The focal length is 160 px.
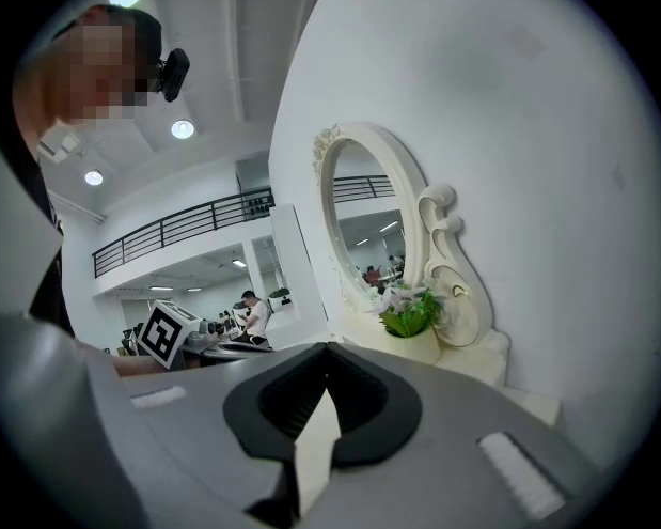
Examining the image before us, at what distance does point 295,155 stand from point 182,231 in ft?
13.439

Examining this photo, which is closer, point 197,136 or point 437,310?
point 437,310

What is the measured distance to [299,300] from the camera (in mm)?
1537

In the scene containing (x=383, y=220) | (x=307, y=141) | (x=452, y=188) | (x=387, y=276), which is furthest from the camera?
(x=307, y=141)

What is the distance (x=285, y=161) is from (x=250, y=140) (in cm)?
415.4

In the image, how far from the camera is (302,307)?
5.032ft

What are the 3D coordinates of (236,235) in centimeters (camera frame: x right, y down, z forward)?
(-222.1, -68.0, 345.2)

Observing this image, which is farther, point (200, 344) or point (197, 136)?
point (197, 136)

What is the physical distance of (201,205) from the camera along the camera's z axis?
11.155ft

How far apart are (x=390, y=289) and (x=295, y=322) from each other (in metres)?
1.391

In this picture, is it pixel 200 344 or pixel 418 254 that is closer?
pixel 200 344

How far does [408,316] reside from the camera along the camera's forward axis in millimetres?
266

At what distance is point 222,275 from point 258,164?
398.2 centimetres

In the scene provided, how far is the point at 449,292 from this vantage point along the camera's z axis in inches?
10.81

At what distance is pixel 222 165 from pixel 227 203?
60.96 inches

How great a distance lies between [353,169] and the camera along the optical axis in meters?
0.522

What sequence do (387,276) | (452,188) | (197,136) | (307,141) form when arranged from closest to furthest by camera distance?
(452,188) → (387,276) → (307,141) → (197,136)

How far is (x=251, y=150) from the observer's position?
154.73 inches

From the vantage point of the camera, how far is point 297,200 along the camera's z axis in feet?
4.824

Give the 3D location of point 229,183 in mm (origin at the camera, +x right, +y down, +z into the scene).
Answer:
(-2932, -2353, 3900)

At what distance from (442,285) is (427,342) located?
4.56 inches

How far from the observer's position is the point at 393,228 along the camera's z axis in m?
0.437

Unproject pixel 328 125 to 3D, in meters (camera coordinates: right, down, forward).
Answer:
(-0.006, -0.596, 0.564)
